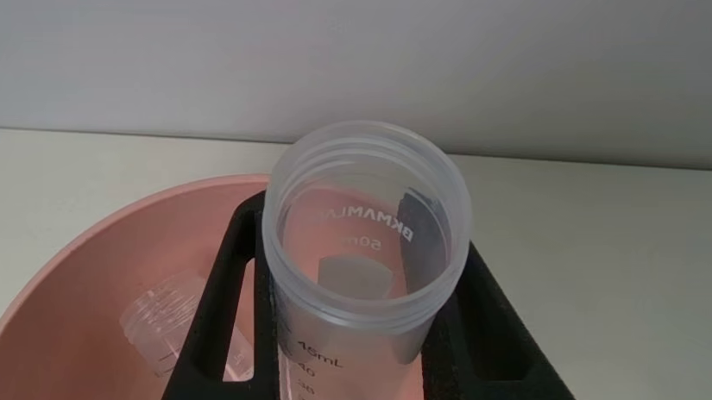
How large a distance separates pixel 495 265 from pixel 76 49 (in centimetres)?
19.3

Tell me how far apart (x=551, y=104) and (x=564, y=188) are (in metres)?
0.045

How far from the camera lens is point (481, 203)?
0.261 meters

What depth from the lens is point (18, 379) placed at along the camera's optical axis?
14.2 cm

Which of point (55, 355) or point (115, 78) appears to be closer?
point (55, 355)

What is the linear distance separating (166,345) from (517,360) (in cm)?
12.1

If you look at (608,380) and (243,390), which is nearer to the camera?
(243,390)

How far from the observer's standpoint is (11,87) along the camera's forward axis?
0.742 feet

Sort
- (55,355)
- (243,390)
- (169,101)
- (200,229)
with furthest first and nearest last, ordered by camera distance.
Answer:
1. (169,101)
2. (200,229)
3. (55,355)
4. (243,390)

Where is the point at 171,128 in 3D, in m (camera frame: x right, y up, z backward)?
(-0.086, 0.034, -0.253)

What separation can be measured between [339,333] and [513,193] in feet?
0.627

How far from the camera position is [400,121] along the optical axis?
253mm

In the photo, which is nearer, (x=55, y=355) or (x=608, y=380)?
(x=55, y=355)

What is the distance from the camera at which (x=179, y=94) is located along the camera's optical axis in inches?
9.14

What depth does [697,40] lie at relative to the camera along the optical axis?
8.49 inches

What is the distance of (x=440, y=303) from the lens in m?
0.091

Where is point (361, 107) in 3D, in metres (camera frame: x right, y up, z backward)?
(0.001, 0.040, -0.243)

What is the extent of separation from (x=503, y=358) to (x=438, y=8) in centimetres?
14.2

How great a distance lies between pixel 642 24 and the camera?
208mm

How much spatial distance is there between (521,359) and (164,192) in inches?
4.58

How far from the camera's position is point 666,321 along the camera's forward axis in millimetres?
243

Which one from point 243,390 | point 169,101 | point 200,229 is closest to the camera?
point 243,390

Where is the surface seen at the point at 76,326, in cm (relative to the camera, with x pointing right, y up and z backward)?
(-8.5, -3.9, -16.0)
